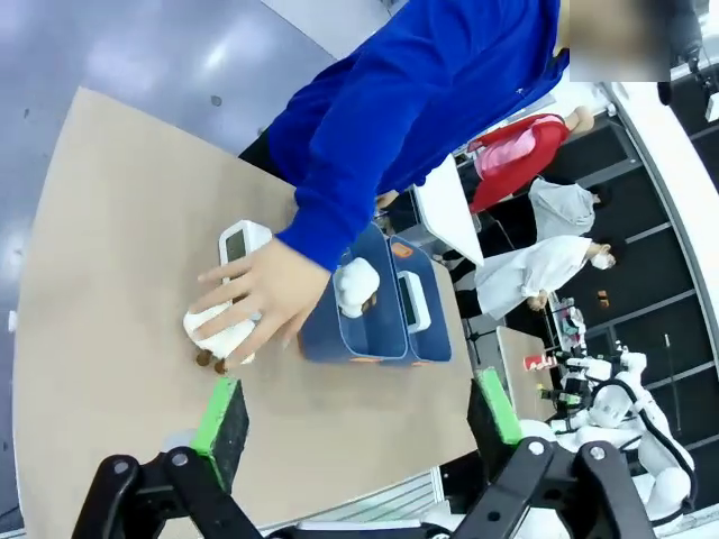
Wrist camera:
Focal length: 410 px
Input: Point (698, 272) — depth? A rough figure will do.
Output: Approximately 3.32 m.
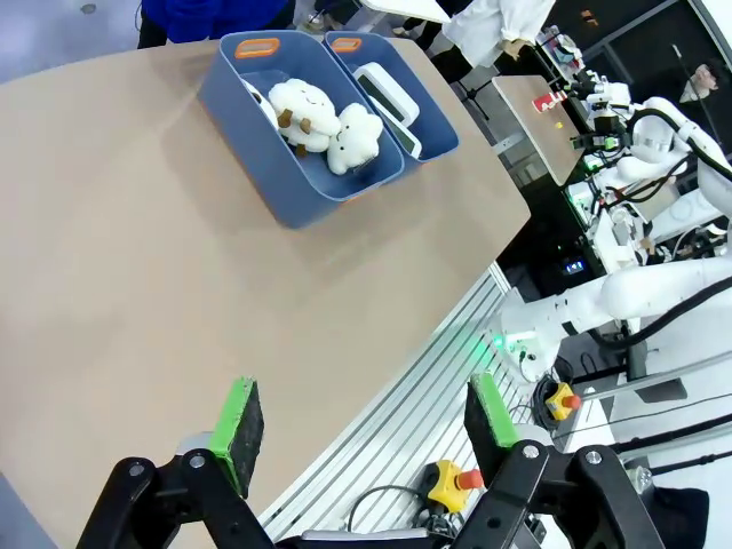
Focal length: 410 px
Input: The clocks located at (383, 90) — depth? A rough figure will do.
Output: Approximately 0.67 m.
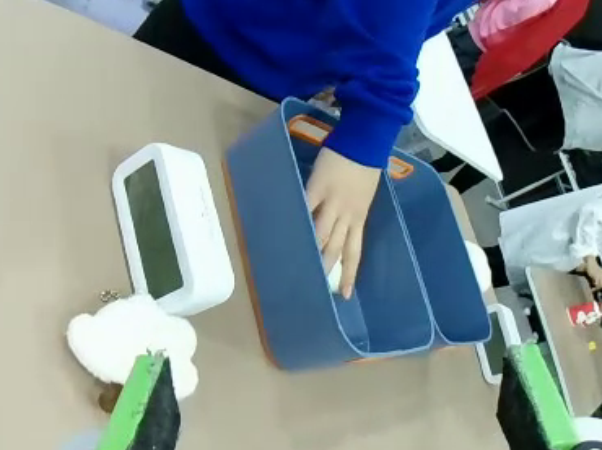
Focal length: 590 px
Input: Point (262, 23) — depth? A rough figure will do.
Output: Approximately 0.70 m.
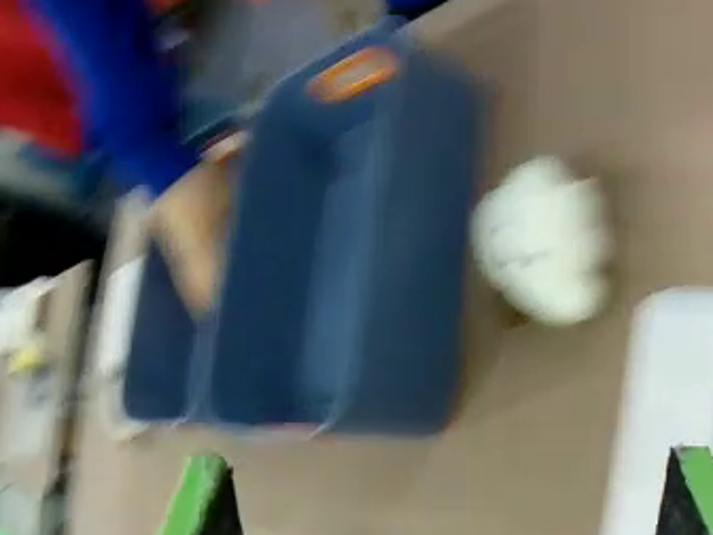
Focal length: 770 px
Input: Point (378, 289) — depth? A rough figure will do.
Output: Approximately 0.45 m.
